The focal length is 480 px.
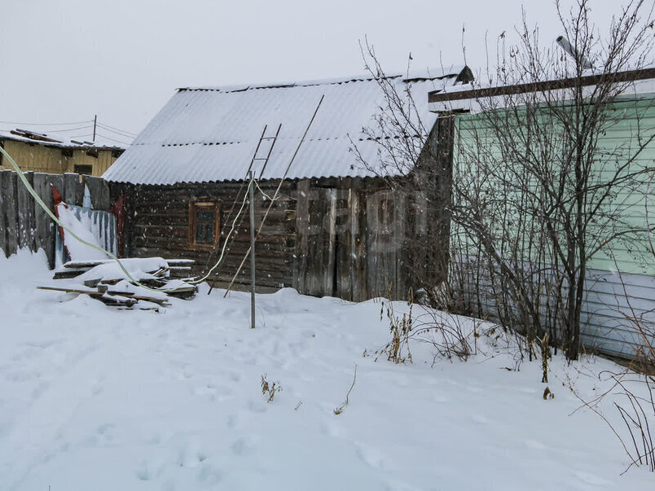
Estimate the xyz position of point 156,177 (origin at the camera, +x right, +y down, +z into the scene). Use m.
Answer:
(-3.71, -1.48, 10.46)

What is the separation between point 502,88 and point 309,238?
450 cm

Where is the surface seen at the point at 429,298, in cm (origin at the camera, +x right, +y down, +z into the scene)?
(144, 74, 669)

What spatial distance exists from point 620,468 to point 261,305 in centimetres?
578

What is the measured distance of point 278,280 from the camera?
9.38 metres

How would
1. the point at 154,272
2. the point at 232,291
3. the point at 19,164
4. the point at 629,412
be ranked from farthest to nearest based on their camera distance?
the point at 19,164 > the point at 232,291 > the point at 154,272 > the point at 629,412

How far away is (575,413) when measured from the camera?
3.72 metres

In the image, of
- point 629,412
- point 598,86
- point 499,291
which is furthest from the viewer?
point 499,291

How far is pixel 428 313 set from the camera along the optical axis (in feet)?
20.3

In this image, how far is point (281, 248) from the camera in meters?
9.34

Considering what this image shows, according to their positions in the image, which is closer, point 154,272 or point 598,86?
point 598,86

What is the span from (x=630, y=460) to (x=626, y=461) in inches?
1.4

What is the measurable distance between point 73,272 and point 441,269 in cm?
561

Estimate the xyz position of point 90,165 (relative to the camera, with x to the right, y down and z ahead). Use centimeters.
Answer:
(-1193, -401, 2435)

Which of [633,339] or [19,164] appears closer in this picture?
[633,339]

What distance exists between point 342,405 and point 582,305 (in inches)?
146

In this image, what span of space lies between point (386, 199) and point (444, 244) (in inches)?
78.6

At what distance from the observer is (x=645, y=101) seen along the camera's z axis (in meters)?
5.27

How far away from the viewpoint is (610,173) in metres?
5.55

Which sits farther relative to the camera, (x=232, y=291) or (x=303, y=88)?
(x=303, y=88)

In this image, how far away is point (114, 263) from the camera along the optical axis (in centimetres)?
754

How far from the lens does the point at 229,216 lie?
8.94 metres

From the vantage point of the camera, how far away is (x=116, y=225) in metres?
11.0
